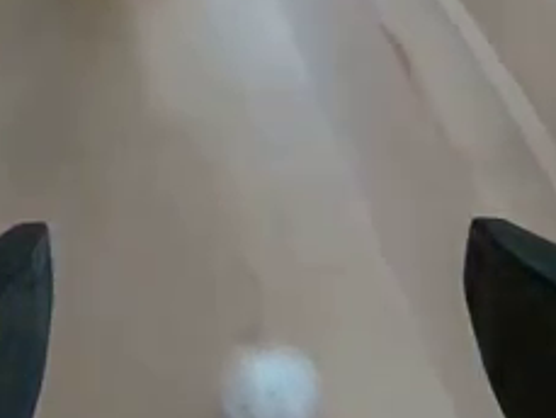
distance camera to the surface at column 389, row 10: 466 millimeters
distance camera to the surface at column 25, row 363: 94 millimeters
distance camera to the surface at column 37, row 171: 442 millimeters
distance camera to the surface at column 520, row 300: 96 millimeters
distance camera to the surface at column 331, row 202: 398 millimeters
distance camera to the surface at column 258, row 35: 474 millimeters
